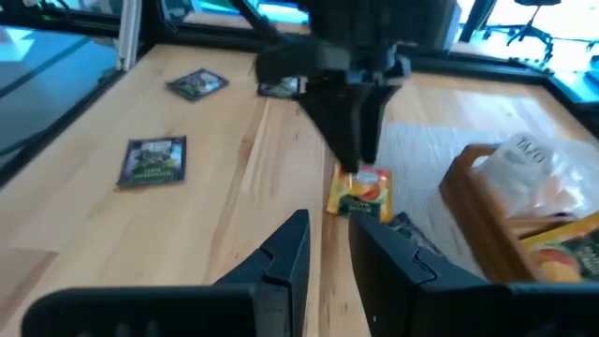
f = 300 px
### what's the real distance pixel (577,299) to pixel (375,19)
Approx. 21.9cm.

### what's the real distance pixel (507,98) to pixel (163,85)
Approx. 56.2cm.

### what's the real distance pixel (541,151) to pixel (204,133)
Approx. 35.1cm.

